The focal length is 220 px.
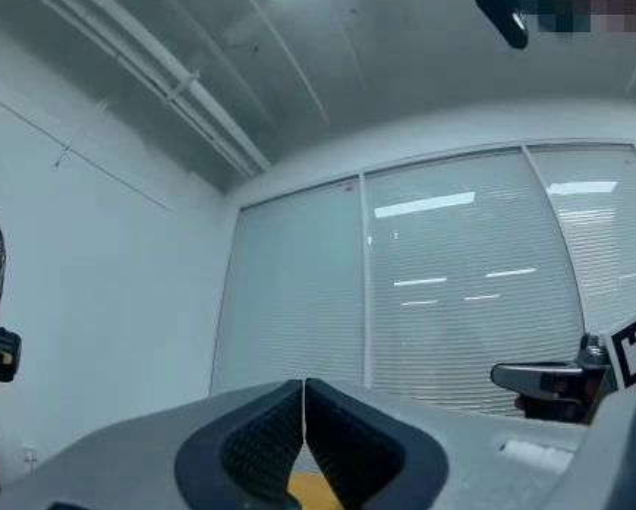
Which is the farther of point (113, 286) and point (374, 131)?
point (374, 131)

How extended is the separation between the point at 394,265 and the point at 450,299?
1.133ft

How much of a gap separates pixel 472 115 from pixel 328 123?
4.036 feet

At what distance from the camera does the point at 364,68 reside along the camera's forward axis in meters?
1.90

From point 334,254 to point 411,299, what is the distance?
1.759 ft

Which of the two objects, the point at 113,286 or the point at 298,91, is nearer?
the point at 113,286

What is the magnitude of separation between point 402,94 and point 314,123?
2.887ft

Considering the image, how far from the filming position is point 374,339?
109.2 centimetres

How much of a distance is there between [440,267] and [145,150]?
2284mm

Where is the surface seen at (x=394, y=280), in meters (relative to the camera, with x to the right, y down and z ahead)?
(0.421, 0.138, 1.176)

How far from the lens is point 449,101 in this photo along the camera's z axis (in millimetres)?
1487

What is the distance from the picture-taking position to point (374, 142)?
162.3 centimetres

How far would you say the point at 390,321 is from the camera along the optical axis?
1.10 meters

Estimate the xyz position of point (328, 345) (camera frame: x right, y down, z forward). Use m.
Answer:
(0.064, 0.501, 1.172)

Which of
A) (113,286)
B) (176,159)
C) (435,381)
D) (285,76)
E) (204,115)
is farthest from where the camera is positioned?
(285,76)

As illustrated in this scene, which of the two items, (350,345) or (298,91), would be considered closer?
(350,345)

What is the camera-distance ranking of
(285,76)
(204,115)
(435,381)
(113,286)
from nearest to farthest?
1. (435,381)
2. (113,286)
3. (204,115)
4. (285,76)

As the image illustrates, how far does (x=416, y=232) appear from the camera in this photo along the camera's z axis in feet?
4.04

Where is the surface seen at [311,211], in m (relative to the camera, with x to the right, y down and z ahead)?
(-0.048, -0.321, 1.622)

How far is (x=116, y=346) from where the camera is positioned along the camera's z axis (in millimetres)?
982

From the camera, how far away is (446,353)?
3.032 ft

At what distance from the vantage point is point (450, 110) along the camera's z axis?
1.45 metres

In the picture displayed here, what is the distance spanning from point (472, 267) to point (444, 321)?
32.0 cm
